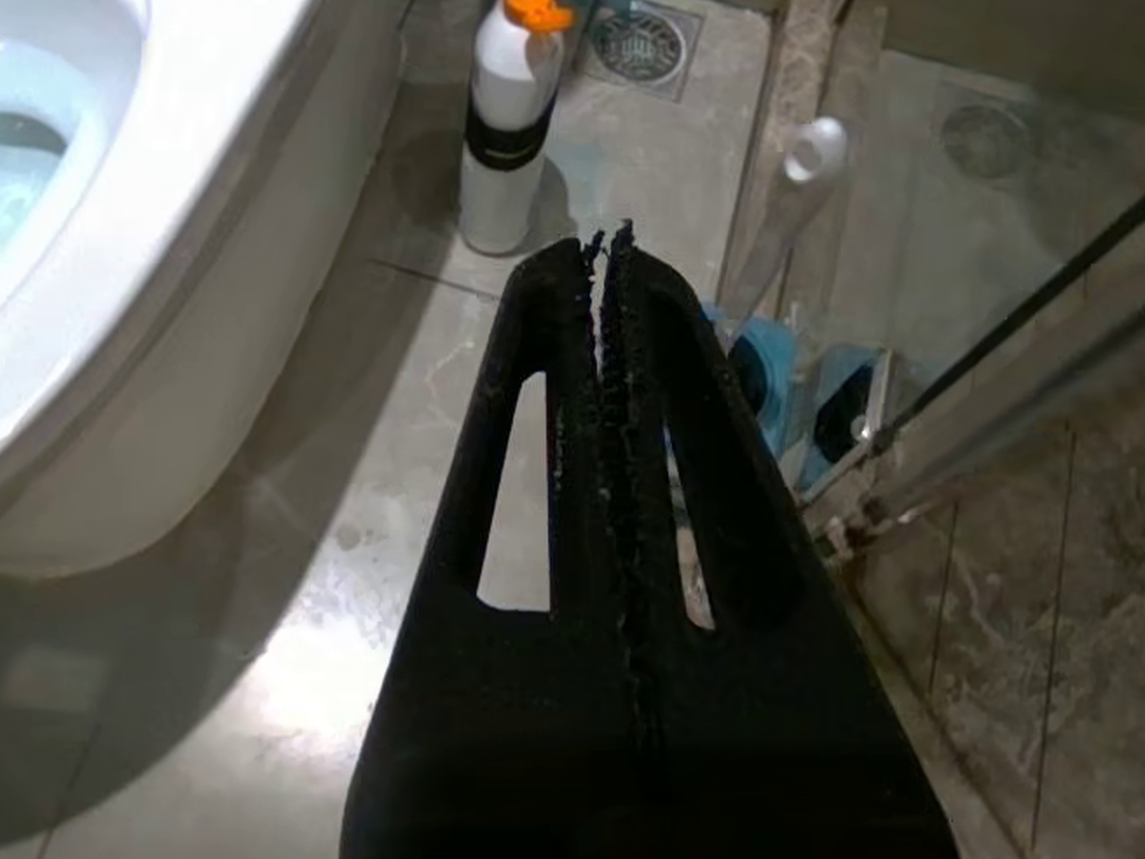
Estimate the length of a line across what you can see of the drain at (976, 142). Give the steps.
Real size ≈ 7.9 cm
Edge pixels: (941, 142), (1028, 142)
Size in pixels = 1028 - 941 = 87 px
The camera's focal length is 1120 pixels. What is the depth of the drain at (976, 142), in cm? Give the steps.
Distance = focal length × real size / size in pixels = 1120 × 7.9 / 87 = 101.7 cm
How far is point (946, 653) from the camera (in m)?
0.789
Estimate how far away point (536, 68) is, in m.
0.715
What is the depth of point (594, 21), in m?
1.026
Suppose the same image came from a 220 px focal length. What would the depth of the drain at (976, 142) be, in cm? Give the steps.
Distance = focal length × real size / size in pixels = 220 × 7.9 / 87 = 20.0 cm
